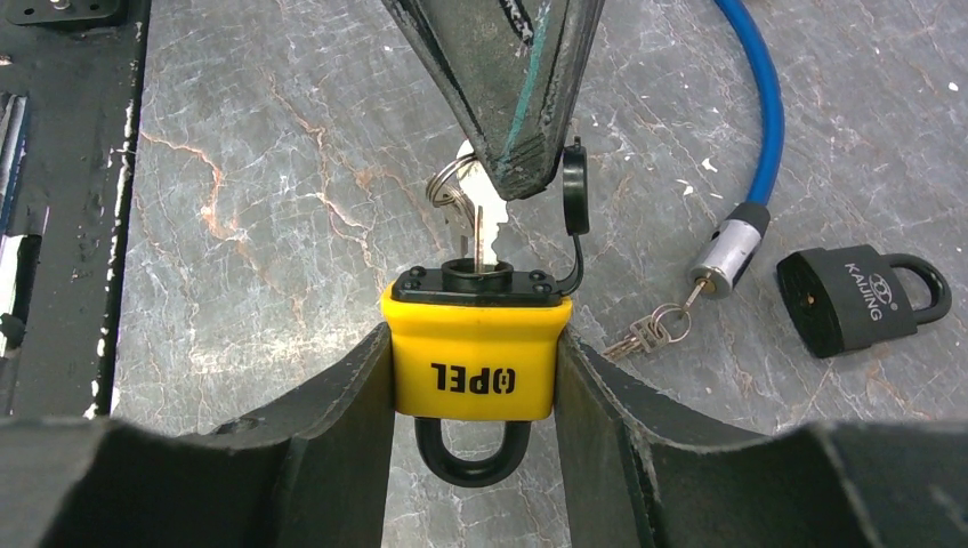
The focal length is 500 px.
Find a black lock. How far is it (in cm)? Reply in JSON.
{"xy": [841, 290], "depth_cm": 25.0}
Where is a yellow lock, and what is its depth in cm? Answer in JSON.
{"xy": [475, 353], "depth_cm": 12.5}
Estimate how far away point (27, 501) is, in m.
0.031
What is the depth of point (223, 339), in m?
0.256
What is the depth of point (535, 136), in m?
0.116
